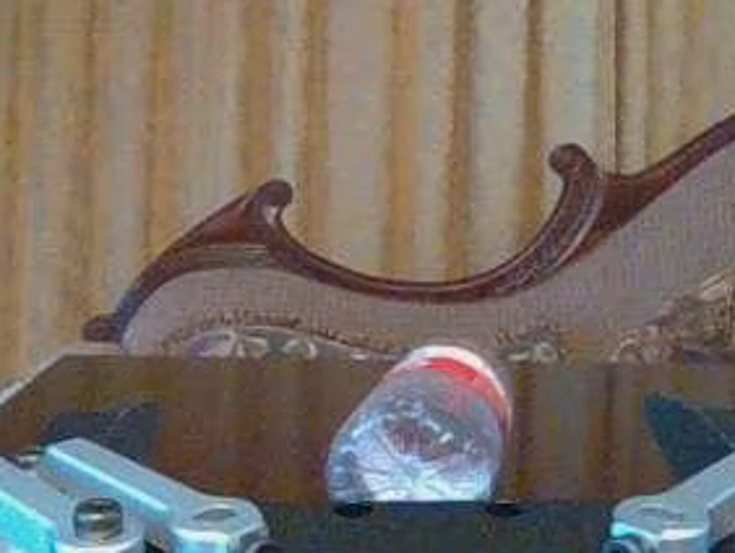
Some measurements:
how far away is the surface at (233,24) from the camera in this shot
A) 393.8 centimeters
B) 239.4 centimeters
B)
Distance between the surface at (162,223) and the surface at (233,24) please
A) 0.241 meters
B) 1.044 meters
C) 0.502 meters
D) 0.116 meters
C)
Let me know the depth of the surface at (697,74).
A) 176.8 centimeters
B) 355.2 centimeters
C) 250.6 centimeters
C)
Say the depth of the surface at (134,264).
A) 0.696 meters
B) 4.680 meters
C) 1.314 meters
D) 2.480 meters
D)
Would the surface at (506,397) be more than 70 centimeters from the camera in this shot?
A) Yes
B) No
B)
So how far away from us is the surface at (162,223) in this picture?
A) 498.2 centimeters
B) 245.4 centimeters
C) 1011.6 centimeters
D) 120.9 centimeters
B)
